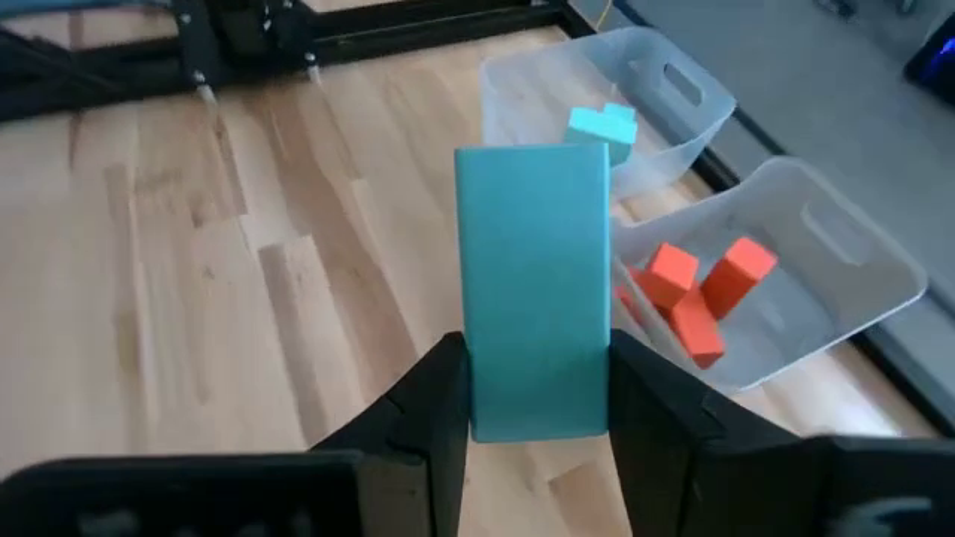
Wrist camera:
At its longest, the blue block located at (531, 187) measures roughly 6 cm.
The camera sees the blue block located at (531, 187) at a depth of 10 cm.
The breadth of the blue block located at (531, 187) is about 3 cm.
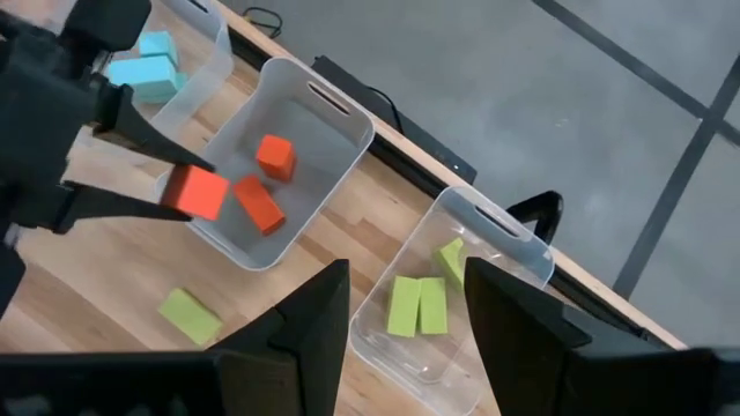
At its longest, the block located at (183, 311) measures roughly 7 cm.
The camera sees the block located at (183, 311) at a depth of 40 cm.
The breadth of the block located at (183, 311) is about 3 cm.
